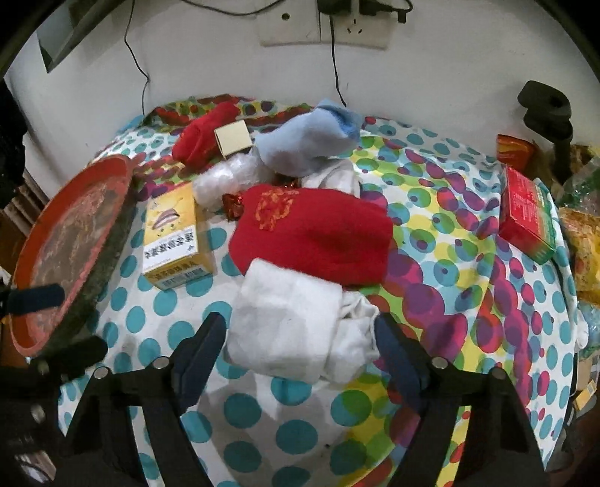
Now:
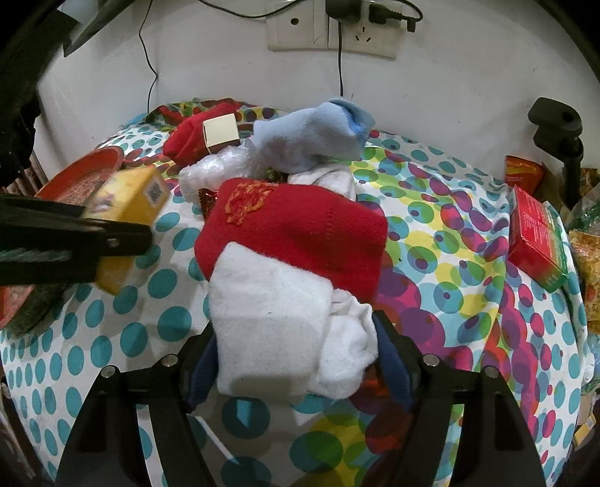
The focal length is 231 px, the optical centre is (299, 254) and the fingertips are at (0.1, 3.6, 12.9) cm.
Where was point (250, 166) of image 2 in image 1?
[257, 173]
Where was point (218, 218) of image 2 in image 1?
[249, 225]
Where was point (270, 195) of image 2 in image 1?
[294, 203]
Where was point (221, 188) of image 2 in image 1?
[243, 195]
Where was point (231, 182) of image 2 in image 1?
[254, 191]
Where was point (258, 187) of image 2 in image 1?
[282, 196]
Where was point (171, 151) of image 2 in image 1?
[181, 156]
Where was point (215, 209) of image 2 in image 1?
[245, 216]
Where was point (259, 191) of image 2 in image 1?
[284, 200]
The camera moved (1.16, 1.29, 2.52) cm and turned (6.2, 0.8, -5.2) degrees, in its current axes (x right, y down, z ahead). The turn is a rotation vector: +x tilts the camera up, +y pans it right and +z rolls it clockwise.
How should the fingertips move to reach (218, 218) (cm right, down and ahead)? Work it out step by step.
Same point in image 1: (249, 225)
Lens distortion: too large to triangulate
Estimated depth ≈ 11.5 cm
Right of the camera ≈ -4.3 cm
Down from the camera ≈ -1.9 cm
From the fingertips = (right, down, depth) - fingertips = (-4.3, -1.9, 11.5) - (0.1, 3.6, 12.9) = (-4.4, -5.5, -1.4) cm
Between the fingers? no
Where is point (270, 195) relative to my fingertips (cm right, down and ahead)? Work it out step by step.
Same point in image 1: (294, 203)
Lens distortion: small
Corrected for the turn = (294, 203) rotated by (-6.2, -0.8, 5.2) degrees = (294, 228)
Shift in y = 228 - 195 = 33 px
Pixels from centre = 228 - 254 = -26 px
Depth = (focal length × move down - pixels from centre × move ahead) / shift = (231 × 1.29 - (-26) × 2.52) / 33 = (297.99 - (-65.52)) / 33 = 363.51 / 33 = 11.0 cm
Right of the camera = (x - centre x) × depth / focal length = (270 - 299) × 11.0 / 231 = -1.4 cm
Down from the camera = (y - centre y) × depth / focal length = (195 - 254) × 11.0 / 231 = -2.8 cm
From the fingertips = (right, down, depth) - fingertips = (-1.4, -2.8, 11.0) - (0.1, 3.6, 12.9) = (-1.5, -6.4, -1.9) cm
Between the fingers? no
